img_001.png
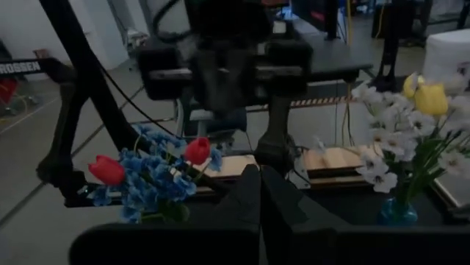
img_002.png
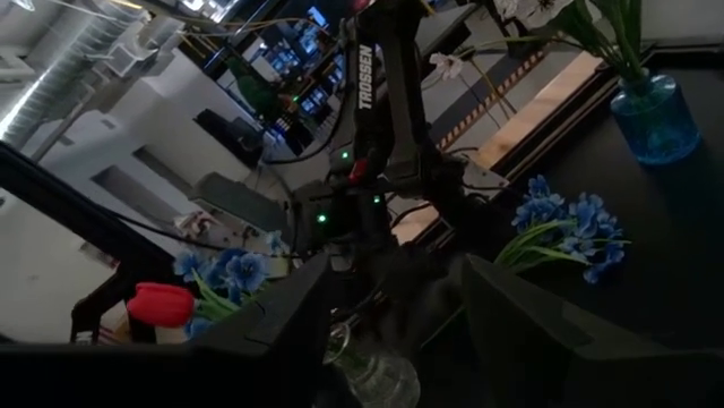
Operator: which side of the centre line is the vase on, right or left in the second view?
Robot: right
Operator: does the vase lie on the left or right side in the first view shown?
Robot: right
